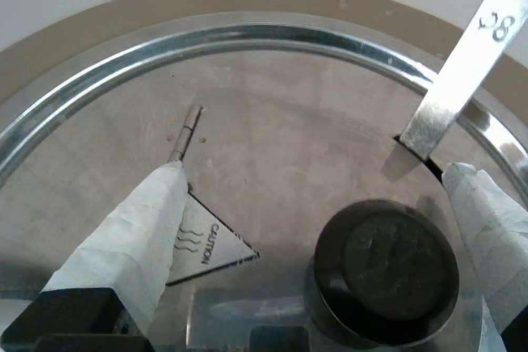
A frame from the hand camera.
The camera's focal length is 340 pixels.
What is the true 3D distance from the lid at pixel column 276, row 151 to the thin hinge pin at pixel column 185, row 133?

40 mm

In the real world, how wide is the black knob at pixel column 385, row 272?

44 mm

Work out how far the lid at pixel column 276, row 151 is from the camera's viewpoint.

144 mm

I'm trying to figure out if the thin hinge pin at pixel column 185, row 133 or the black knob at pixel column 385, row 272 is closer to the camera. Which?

The black knob

